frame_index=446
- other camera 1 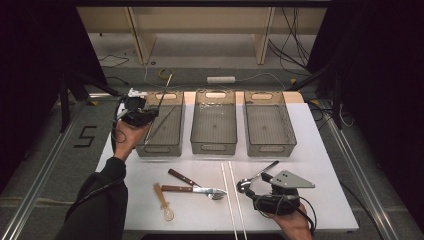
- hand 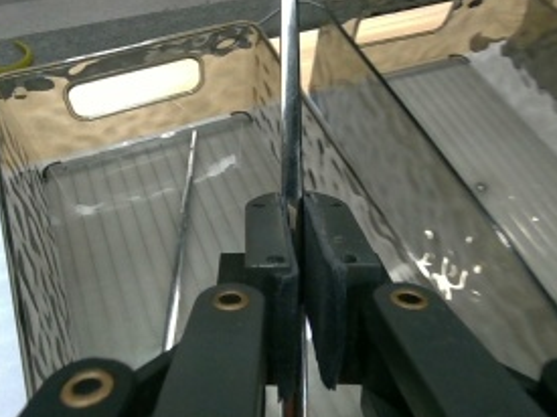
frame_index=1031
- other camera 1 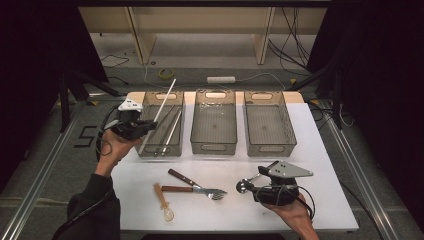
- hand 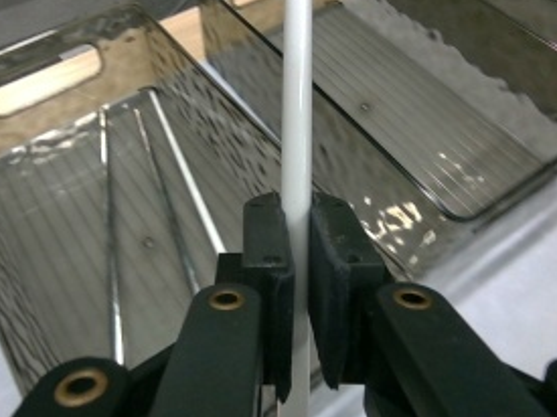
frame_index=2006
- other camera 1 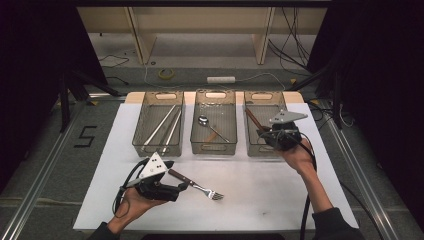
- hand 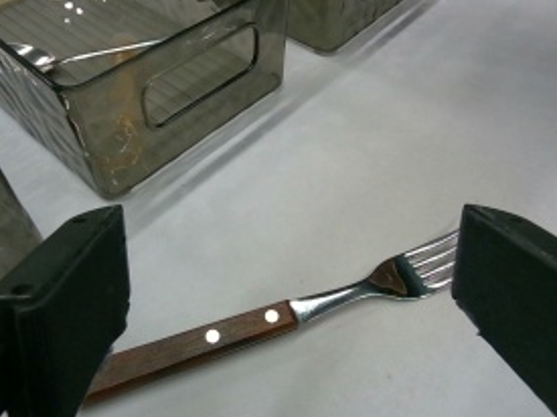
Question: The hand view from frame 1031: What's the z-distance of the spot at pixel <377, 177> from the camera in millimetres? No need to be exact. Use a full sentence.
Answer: From where the picture was taken, the spot at pixel <377, 177> is about 244 mm away.

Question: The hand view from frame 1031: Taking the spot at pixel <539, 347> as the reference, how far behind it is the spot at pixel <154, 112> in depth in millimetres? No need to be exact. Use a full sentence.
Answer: The range offset of the spot at pixel <154, 112> beyond the spot at pixel <539, 347> is 78 mm.

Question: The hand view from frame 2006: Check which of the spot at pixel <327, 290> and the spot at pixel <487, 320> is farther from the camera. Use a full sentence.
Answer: Comparing how far the spot at pixel <327, 290> and the spot at pixel <487, 320> are from the camera, the farther is the spot at pixel <327, 290>.

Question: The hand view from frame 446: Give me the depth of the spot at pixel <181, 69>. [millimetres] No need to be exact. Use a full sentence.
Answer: From where the picture was taken, the spot at pixel <181, 69> is about 273 mm away.

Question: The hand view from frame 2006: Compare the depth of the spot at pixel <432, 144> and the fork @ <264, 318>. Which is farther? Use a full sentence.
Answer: Of the two, the spot at pixel <432, 144> and the fork @ <264, 318>, the farther is the spot at pixel <432, 144>.

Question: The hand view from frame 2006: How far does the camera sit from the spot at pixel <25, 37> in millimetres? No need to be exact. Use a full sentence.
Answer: The range from the camera to the spot at pixel <25, 37> is 331 mm.

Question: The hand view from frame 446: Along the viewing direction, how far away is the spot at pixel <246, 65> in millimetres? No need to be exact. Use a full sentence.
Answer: The camera is separated from the spot at pixel <246, 65> by 283 mm.

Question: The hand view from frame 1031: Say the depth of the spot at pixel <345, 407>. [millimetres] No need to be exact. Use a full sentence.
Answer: Looking through the camera, the spot at pixel <345, 407> is about 234 mm away.

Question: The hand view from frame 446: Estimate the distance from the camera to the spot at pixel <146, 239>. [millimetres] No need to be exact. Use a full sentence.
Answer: The z-distance from the camera to the spot at pixel <146, 239> is 259 mm.

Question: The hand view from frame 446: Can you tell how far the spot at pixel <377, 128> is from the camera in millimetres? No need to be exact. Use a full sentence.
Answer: The distance from the camera to the spot at pixel <377, 128> is 263 mm.

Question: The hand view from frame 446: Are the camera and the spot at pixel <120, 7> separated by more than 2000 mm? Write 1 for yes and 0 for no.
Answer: 0

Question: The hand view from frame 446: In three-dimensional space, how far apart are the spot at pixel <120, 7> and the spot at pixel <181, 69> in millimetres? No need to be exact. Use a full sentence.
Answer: The distance of the spot at pixel <120, 7> from the spot at pixel <181, 69> is about 1471 mm.

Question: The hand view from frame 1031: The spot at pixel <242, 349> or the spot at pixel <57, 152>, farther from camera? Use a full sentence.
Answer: Of the spot at pixel <242, 349> and the spot at pixel <57, 152>, the one sitting further away is the spot at pixel <57, 152>.

